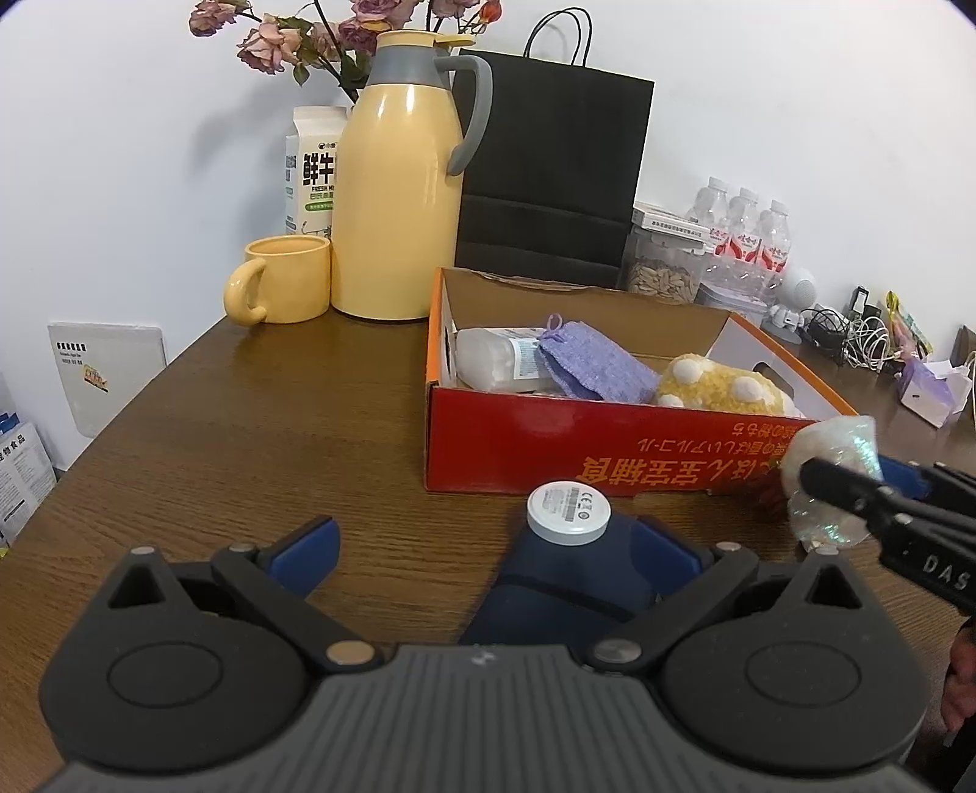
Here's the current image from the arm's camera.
Q1. If this photo were mirrored by mistake, on which side of the white bottle near (774, 229) would the round white cap near (567, 513) appear, right or left? Format: JSON
A1. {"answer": "right"}

Q2. On a slide of this picture viewed from its printed side, which way from the white bottle near (774, 229) is the round white cap near (567, 513), left or right? Format: JSON
A2. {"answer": "left"}

Q3. Which would hide a larger part of the camera image when carried close to the lens, the round white cap near (567, 513) or the yellow mug? Format: JSON
A3. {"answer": "the yellow mug"}

Q4. Which should you avoid if you want the smaller object, the round white cap near (567, 513) or the yellow mug? Format: JSON
A4. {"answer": "the yellow mug"}

Q5. If the camera moved only as far as the round white cap near (567, 513) is away, would it still fall short of the yellow plush toy? Format: JSON
A5. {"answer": "yes"}

Q6. When the wrist drifts left in the image from above the yellow plush toy, is it going toward or away from the yellow mug? Format: JSON
A6. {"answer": "toward"}

